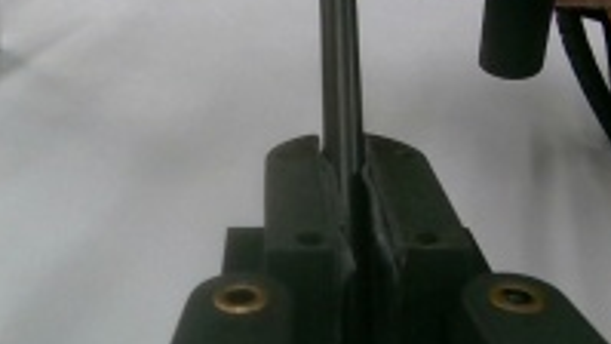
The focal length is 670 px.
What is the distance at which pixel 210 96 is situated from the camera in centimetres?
31.7

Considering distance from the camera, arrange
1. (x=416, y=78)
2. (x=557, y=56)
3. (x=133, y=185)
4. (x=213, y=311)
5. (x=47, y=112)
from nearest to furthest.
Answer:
(x=213, y=311)
(x=133, y=185)
(x=47, y=112)
(x=416, y=78)
(x=557, y=56)

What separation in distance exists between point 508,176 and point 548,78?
0.125m

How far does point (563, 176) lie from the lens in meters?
0.324

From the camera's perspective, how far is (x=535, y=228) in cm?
28.5

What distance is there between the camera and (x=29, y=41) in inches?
12.74

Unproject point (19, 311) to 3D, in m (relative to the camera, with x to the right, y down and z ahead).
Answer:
(-0.086, 0.042, 0.199)

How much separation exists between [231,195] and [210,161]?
2.2cm

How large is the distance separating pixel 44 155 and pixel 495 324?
0.743ft

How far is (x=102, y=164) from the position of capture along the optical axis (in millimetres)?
261

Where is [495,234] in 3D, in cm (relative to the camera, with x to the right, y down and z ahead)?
(7.8, 2.6, 27.7)

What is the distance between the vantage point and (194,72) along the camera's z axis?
0.331 meters

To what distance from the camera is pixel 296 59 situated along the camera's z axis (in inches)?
14.38

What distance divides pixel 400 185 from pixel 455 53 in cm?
33.9

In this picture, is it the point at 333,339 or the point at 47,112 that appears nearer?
the point at 333,339

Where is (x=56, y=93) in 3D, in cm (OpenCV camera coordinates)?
(-11.1, -3.5, 29.2)

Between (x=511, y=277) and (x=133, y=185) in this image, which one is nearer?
(x=511, y=277)

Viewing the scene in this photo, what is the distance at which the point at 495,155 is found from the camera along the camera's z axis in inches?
12.90

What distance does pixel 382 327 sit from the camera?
3.28 inches

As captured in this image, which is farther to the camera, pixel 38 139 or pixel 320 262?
pixel 38 139

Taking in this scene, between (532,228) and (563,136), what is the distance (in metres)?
0.092

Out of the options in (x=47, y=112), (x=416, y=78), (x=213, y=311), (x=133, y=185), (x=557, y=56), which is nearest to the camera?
(x=213, y=311)
